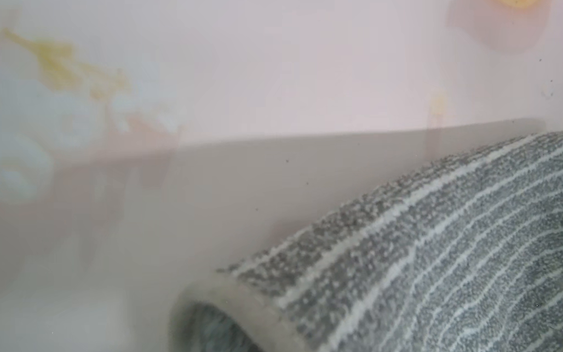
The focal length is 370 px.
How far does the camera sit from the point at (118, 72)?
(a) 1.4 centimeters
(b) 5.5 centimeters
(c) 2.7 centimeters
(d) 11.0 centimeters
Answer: d
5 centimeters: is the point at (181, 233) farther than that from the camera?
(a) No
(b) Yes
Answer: b
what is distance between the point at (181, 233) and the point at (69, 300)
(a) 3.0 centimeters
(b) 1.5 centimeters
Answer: a
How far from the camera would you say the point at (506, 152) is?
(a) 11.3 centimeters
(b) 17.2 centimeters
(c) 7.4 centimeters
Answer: b
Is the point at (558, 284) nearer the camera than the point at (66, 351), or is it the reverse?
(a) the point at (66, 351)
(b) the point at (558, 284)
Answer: a
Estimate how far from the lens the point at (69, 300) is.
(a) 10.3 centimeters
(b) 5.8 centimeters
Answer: a
